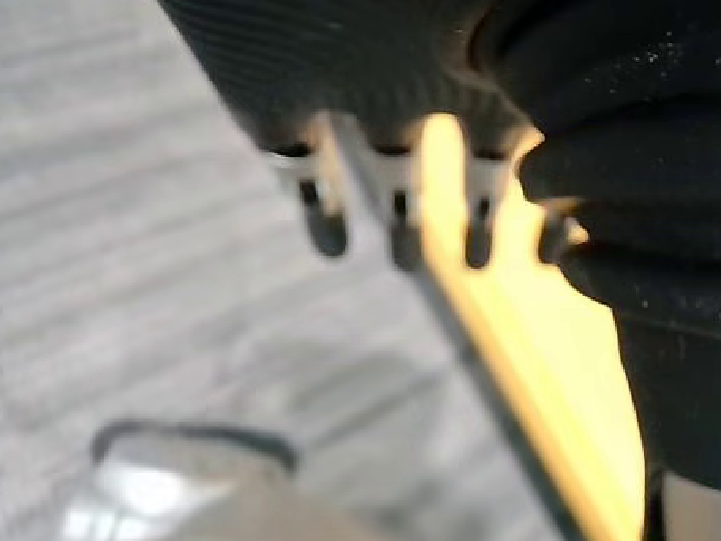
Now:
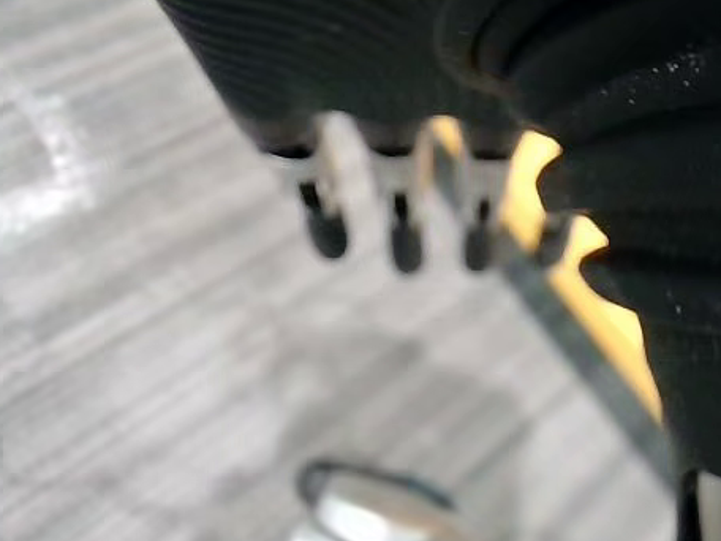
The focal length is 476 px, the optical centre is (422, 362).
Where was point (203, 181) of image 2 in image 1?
[46, 93]
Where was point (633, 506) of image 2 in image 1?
[468, 500]
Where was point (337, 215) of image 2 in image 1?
on the gripper
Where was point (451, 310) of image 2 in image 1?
[307, 275]
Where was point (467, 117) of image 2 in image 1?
on the gripper
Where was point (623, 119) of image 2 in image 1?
on the gripper
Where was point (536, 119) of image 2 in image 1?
on the gripper
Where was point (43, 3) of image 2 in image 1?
out of view
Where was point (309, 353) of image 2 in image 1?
[132, 292]
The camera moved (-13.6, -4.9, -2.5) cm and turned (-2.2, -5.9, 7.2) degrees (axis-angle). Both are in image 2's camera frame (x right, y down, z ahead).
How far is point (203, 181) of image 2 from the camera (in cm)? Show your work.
In image 1: (46, 93)
Lens distortion: small
Without the rotation = (46, 93) rotated by (2.2, 5.9, -7.2) degrees = (84, 134)
Parallax in x = 84 − 203 = -119 px
Pixels from centre = 84 − 422 = -338 px
Depth = (focal length × move right − pixels from centre × move ahead) / parallax = (476 × (-13.6) − (-338) × (-2.5)) / (-119) = (-6473.6 − 845) / (-119) = -7318.6 / (-119) = 61.5 cm
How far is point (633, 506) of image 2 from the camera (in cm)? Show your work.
In image 1: (468, 500)
Lens distortion: small
Without the rotation = (468, 500) rotated by (2.2, 5.9, -7.2) degrees = (533, 473)
Parallax in x = 533 − 633 = -100 px
Pixels from centre = 533 − 422 = 111 px
Depth = (focal length × move right − pixels from centre × move ahead) / parallax = (476 × (-13.6) − 111 × (-2.5)) / (-100) = (-6473.6 − (-277.5)) / (-100) = -6196.1 / (-100) = 62.0 cm
